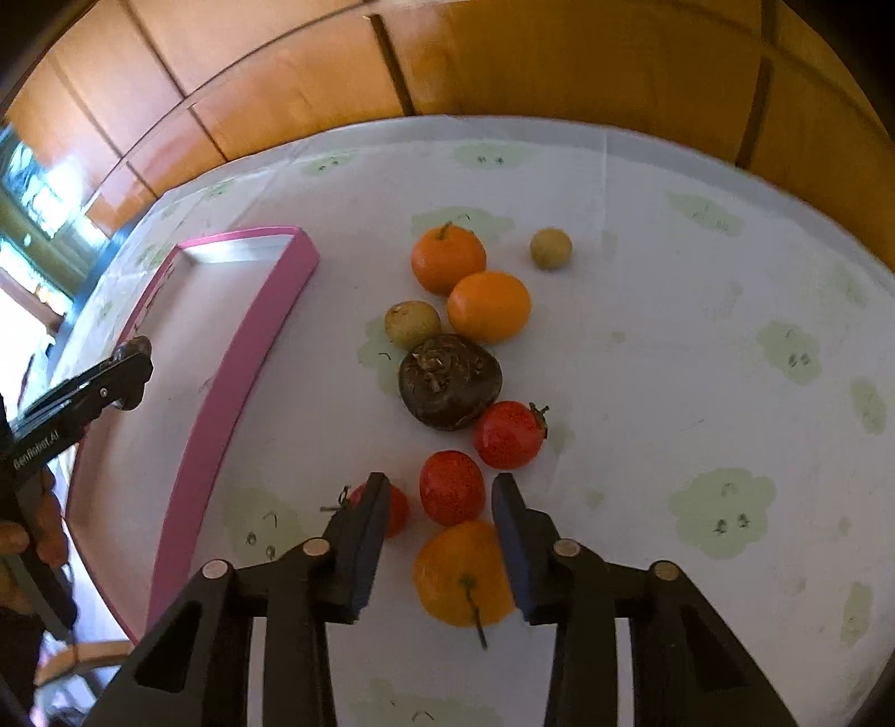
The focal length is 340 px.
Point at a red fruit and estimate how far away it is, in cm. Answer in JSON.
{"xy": [452, 485], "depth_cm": 11.9}
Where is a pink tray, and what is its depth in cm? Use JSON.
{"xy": [212, 311], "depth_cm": 22.2}
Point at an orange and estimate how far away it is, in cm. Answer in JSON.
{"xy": [448, 253], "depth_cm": 15.9}
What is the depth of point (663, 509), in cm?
12.0
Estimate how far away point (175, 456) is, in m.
0.18
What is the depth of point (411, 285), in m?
0.19
